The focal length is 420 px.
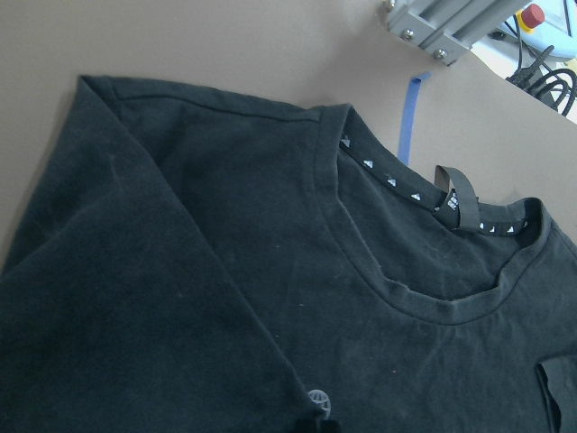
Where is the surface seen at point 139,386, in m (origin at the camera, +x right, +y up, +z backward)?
(-0.065, -0.072, -0.181)

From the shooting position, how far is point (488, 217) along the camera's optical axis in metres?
0.312

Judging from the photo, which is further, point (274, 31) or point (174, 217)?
point (274, 31)

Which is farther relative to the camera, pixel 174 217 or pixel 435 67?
pixel 435 67

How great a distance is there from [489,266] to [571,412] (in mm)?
121

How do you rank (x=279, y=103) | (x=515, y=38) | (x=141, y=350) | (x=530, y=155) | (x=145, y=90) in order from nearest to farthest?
1. (x=141, y=350)
2. (x=145, y=90)
3. (x=279, y=103)
4. (x=530, y=155)
5. (x=515, y=38)

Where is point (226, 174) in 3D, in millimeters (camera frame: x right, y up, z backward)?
(-34, 24, -228)

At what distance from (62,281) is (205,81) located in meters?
0.132

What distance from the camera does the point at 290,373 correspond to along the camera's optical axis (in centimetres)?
19.7

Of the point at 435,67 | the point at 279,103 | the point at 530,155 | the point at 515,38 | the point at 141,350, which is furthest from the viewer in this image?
the point at 515,38

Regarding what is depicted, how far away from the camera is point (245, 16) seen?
0.265 metres

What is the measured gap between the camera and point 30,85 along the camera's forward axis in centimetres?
19.9

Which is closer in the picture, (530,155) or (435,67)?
(435,67)

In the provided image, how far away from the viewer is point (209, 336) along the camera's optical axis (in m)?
0.194

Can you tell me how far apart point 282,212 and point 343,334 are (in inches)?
3.02

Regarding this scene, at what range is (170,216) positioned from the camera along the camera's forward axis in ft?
0.656

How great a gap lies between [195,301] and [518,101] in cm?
33.9

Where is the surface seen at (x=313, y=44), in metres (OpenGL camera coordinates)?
(0.016, 0.118, -0.284)

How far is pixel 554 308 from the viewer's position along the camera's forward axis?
32.2cm

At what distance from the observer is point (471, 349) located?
275mm

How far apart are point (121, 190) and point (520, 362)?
0.927 feet

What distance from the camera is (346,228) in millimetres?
254

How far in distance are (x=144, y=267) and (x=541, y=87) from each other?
0.520 meters
